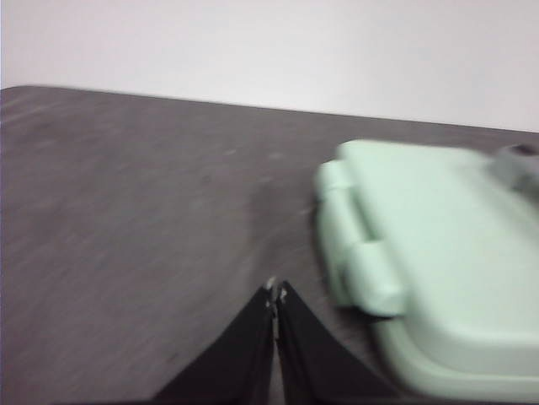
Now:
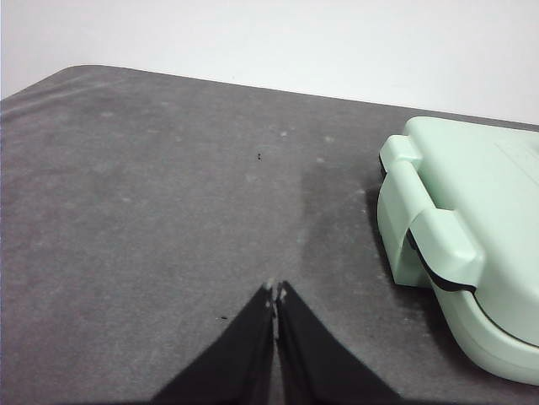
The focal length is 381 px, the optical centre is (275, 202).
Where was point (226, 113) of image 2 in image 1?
[171, 133]
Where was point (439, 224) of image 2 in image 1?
[367, 258]
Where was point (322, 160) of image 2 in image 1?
[268, 179]
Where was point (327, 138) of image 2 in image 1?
[272, 155]
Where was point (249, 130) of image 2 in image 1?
[195, 151]
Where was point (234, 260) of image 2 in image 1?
[183, 296]
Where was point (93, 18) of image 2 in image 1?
[25, 37]
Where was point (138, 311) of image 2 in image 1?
[88, 362]
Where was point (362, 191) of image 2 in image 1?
[306, 211]
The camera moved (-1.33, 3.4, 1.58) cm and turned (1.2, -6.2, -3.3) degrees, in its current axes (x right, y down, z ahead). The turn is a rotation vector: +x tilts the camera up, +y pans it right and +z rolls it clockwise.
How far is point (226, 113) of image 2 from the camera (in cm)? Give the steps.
In image 1: (171, 133)
Lens distortion: small
Without the rotation = (171, 133) rotated by (-1.2, 6.2, 3.3) degrees = (218, 138)
Parallax in y = 138 - 113 = 25 px
Pixels from centre = 138 - 202 = -64 px
Depth = (focal length * move down - pixels from centre * move ahead) / parallax = (381 * 3.4 - (-64) * 1.58) / 25 = (1295.4 - (-101.12)) / 25 = 1396.52 / 25 = 55.9 cm
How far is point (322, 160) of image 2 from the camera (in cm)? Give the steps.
In image 1: (268, 179)
Lens distortion: small
Without the rotation = (268, 179) rotated by (-1.2, 6.2, 3.3) degrees = (310, 188)
Parallax in y = 188 - 160 = 28 px
Pixels from centre = 188 - 202 = -14 px
Depth = (focal length * move down - pixels from centre * move ahead) / parallax = (381 * 3.4 - (-14) * 1.58) / 28 = (1295.4 - (-22.12)) / 28 = 1317.52 / 28 = 47.1 cm
